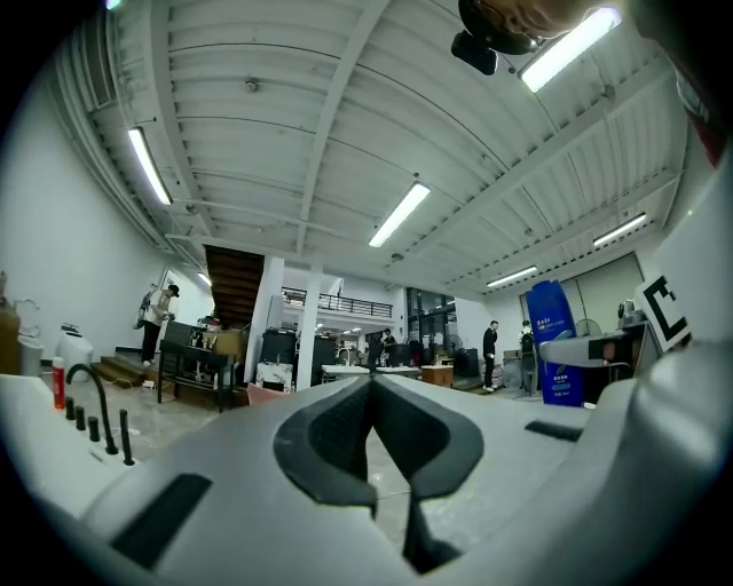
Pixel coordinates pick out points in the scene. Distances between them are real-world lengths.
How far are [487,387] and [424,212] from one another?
13.894ft

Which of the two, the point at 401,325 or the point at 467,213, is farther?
the point at 401,325

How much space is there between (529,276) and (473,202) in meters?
3.564

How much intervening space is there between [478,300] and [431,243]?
3.511 metres

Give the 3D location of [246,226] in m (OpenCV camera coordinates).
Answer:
(-2.112, -1.102, 2.583)

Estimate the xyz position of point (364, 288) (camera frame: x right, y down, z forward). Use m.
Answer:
(-0.103, 0.005, 6.327)

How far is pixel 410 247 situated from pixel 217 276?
14.043 feet

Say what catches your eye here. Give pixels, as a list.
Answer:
- bottle [551,309]

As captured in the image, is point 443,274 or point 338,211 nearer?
point 338,211

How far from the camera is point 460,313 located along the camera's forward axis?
18.287 feet

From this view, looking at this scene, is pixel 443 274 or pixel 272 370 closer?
pixel 272 370

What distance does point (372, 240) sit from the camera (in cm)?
243.5

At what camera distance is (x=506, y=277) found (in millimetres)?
3308

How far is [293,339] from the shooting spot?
2887mm

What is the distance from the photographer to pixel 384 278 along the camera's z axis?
3.870m

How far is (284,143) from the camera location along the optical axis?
137.5 centimetres

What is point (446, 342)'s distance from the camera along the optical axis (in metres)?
5.475

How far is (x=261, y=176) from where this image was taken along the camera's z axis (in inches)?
68.28
